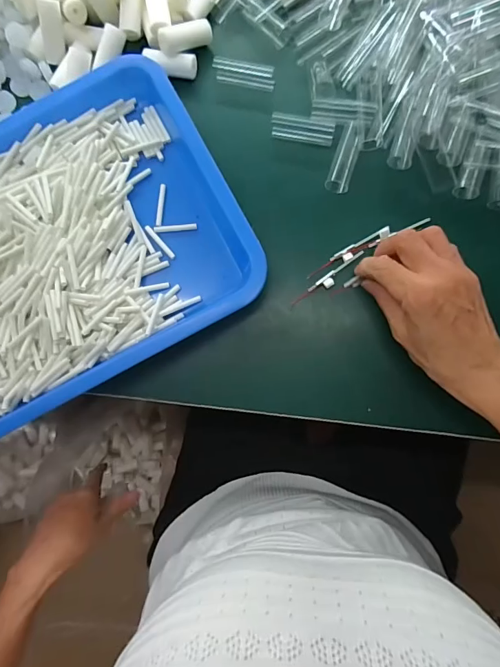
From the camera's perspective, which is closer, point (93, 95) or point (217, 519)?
point (93, 95)

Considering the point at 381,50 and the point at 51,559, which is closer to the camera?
the point at 381,50

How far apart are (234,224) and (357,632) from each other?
299 mm

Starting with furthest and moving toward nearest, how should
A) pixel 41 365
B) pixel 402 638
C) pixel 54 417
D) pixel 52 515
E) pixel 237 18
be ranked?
1. pixel 54 417
2. pixel 52 515
3. pixel 237 18
4. pixel 41 365
5. pixel 402 638

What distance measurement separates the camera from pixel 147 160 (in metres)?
0.383

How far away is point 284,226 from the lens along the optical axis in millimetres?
377

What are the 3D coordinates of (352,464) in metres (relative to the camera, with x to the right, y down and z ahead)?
(0.140, 0.179, 0.545)

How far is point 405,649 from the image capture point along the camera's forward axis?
0.724 ft

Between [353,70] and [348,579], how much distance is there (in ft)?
1.368

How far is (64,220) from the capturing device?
14.09 inches

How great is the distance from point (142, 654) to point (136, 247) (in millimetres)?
306

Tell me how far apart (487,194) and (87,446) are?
2.864 feet

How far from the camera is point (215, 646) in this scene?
0.733 feet

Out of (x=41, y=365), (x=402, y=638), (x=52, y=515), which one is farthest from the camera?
(x=52, y=515)

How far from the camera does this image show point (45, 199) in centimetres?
36.1

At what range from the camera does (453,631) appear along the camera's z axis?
23.2cm

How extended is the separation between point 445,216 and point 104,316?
1.046 feet

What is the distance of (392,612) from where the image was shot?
0.241m

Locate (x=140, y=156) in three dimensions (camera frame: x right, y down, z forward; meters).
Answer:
(-0.105, -0.170, 0.383)

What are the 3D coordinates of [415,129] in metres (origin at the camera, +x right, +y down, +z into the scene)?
(0.147, -0.180, 0.353)

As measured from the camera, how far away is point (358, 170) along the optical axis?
362mm

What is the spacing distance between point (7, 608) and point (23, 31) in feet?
1.771

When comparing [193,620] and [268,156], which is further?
[268,156]
